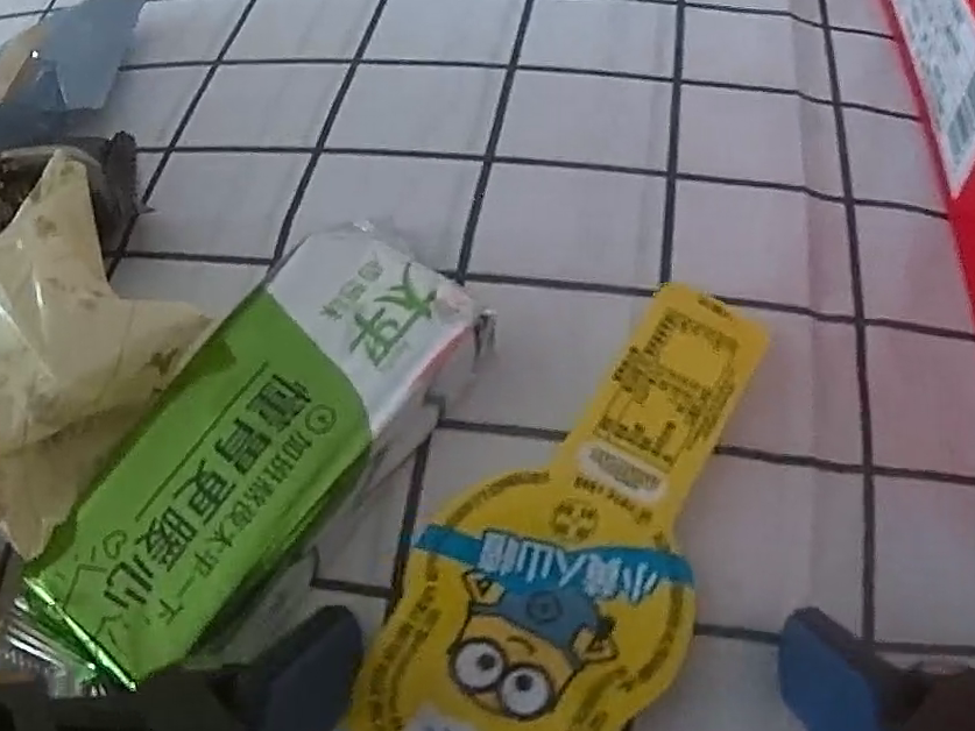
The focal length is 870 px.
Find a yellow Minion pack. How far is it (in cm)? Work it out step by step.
Pixel: (539, 619)
Opposite edges: (474, 489), (684, 654)
Apparent size = √((684 - 474)² + (654 - 489)²) = 267 px
True size ≈ 4.9 cm
Depth = focal length · true size / apparent size = 870 · 4.9 / 267 = 16.0 cm
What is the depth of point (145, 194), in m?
0.216
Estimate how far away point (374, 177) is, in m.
0.217
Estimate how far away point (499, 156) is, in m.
0.220
